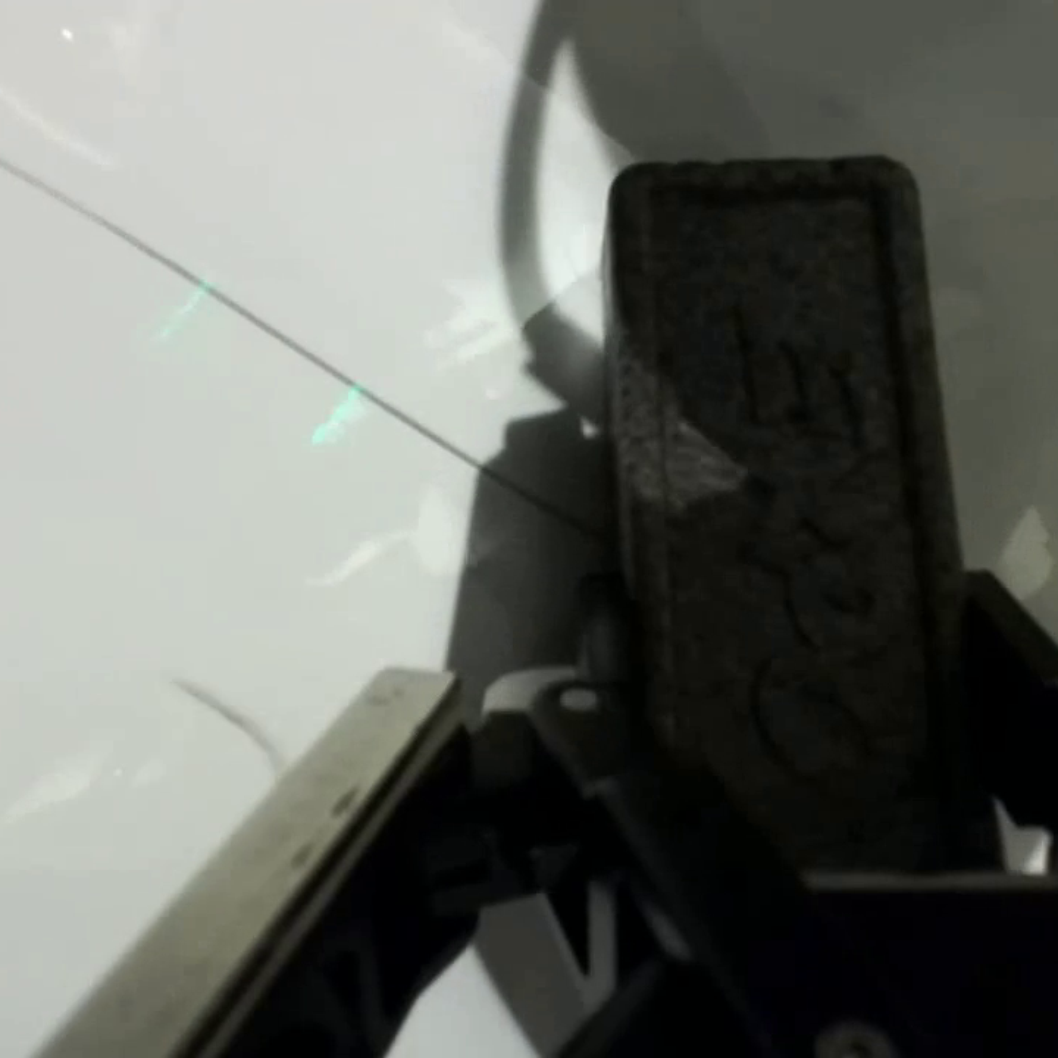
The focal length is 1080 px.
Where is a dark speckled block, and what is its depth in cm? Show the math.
Location: (779, 435)
Endpoints: (621, 535), (951, 498)
Span in the image = √((951 − 621)² + (535 − 498)²) = 332 px
True span ≈ 4.7 cm
Depth = focal length × true span / span in the image = 1080 × 4.7 / 332 = 15.3 cm
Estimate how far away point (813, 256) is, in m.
0.160
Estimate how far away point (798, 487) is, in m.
0.151
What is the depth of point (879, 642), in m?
0.147
